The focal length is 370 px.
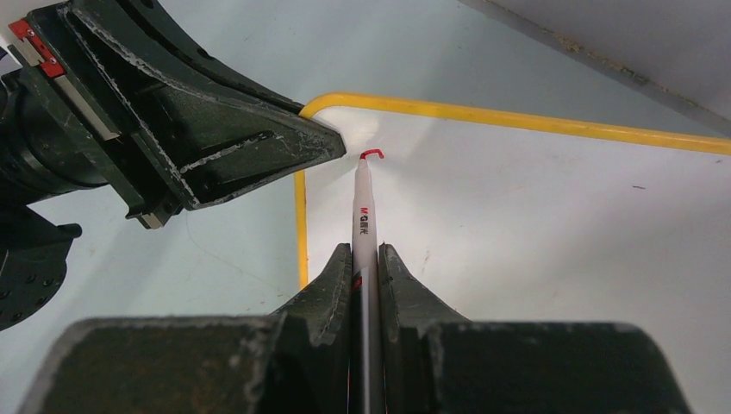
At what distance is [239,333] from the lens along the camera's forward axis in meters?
0.033

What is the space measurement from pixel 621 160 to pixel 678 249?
73 millimetres

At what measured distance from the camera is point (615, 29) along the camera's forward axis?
1.313 feet

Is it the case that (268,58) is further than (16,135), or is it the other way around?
(268,58)

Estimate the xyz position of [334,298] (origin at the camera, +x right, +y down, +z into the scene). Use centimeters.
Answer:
(-0.8, 2.1, 8.8)

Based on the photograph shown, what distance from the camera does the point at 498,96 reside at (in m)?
0.421

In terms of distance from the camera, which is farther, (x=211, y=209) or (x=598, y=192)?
(x=211, y=209)

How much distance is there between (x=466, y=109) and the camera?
0.176m

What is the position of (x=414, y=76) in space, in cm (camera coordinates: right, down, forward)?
(5.3, -15.4, 43.1)

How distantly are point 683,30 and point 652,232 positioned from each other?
0.953 ft

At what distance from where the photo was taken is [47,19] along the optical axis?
0.141 m

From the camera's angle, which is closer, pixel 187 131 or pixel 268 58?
pixel 187 131

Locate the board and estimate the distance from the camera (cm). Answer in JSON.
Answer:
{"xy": [534, 216], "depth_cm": 20.5}

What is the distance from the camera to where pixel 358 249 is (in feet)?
0.423

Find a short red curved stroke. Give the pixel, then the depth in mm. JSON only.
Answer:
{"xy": [371, 151], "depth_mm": 193}

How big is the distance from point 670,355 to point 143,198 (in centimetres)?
34.3

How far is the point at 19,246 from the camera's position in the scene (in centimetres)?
20.2

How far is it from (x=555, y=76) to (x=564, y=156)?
29.3 centimetres

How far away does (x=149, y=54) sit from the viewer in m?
0.158
